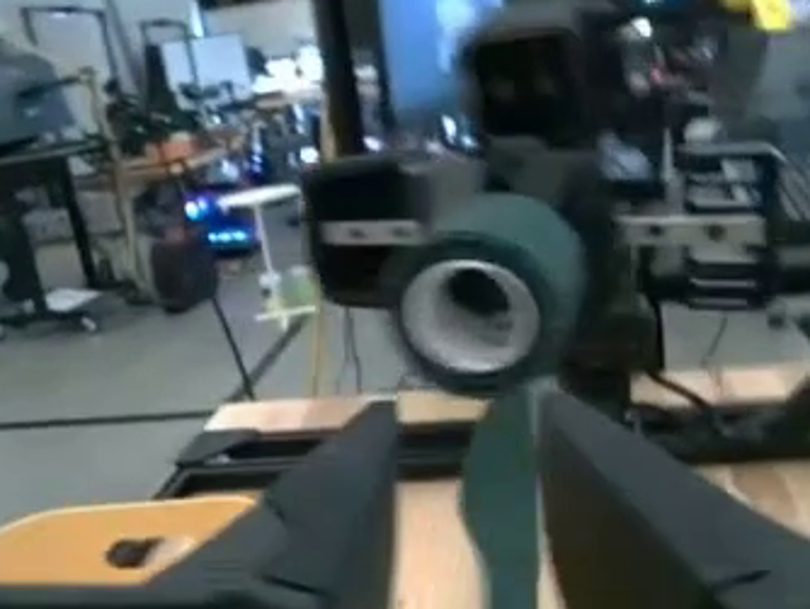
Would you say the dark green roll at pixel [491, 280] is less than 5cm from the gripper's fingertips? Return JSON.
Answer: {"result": false}
